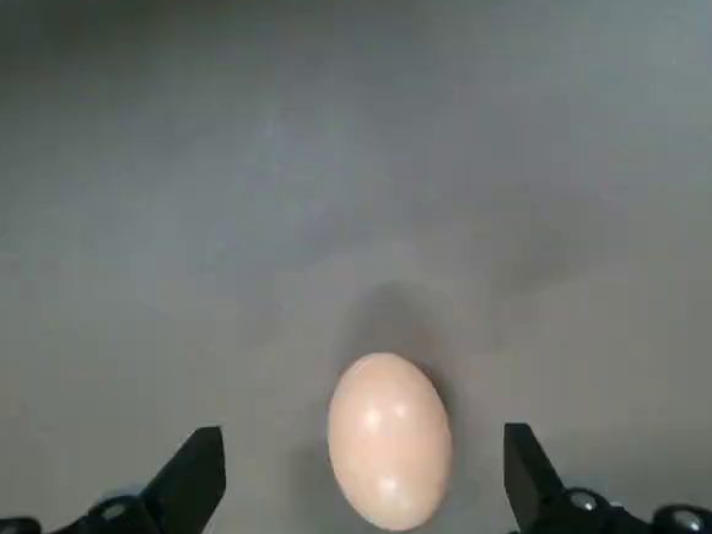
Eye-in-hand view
How far from the camera would you say the egg near (388, 426) is?
(1) 14.5 cm (2) 10.0 cm (3) 21.2 cm
1
Would you mind estimating how wide the egg near (388, 426) is?
(1) 4.0 cm (2) 7.0 cm (3) 1.3 cm (4) 2.3 cm
1
